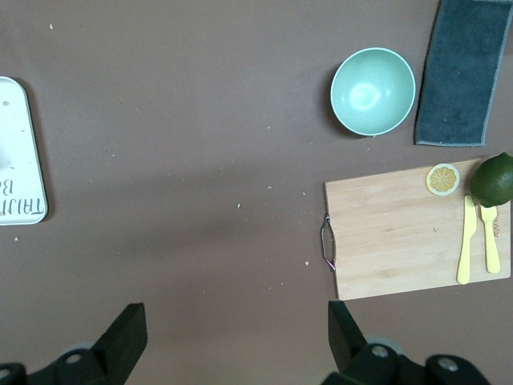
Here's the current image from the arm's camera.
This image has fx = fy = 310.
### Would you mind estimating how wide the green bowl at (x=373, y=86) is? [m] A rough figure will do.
0.13 m

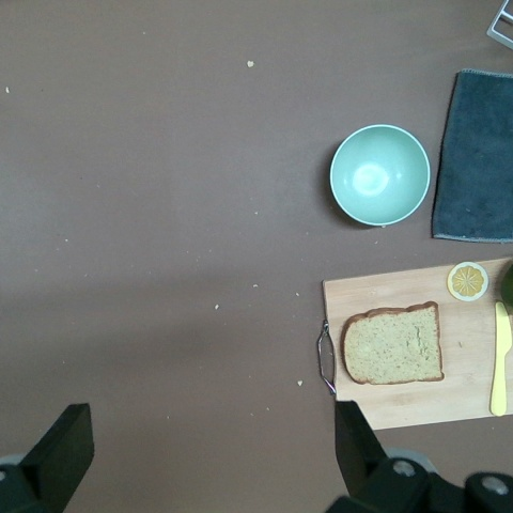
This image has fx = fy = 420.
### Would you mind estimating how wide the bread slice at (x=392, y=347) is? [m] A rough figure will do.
0.14 m

